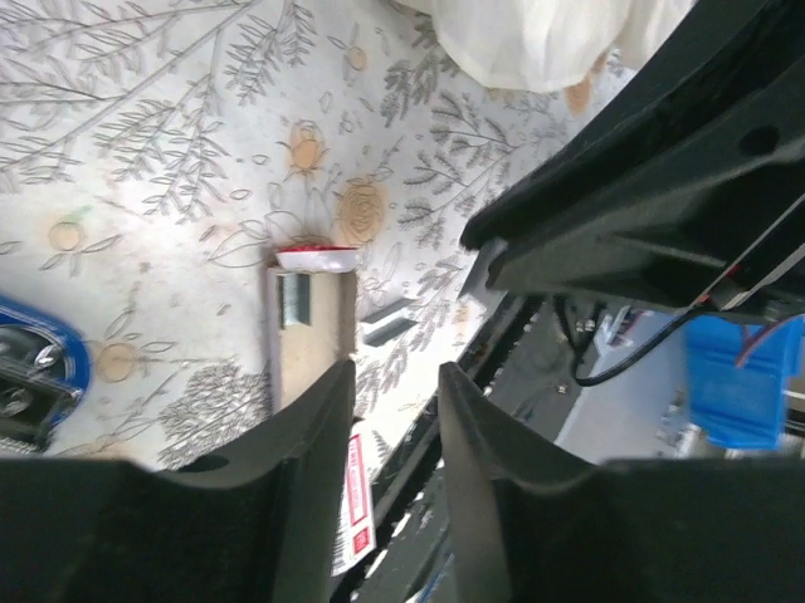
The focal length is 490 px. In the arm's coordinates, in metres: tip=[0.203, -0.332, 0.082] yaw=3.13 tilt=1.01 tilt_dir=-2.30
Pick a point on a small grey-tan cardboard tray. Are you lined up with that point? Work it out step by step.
Small grey-tan cardboard tray: at (311, 325)
Going straight down, the gripper lands at: (274, 333)
Offset right in the picture ≈ 0.019 m
Offset up in the picture ≈ 0.000 m
Picture right, in the arm's axes = (cos(yaw), sin(yaw)) = (cos(3.13), sin(3.13)) = (-1.000, 0.012)
Picture up, in the arm's axes = (-sin(yaw), cos(yaw)) = (-0.012, -1.000)
Move = offset right · picture right + offset up · picture up = 0.019 · (-1.000, 0.012) + 0.000 · (-0.012, -1.000) = (-0.019, 0.000) m
Goal = tip + move = (0.203, -0.332) + (-0.019, 0.000) = (0.184, -0.332) m
Length of the move = √((-0.019)² + 0.000²) = 0.019 m
Lined up (within 0.02 m)? 0.019 < 0.02, so yes
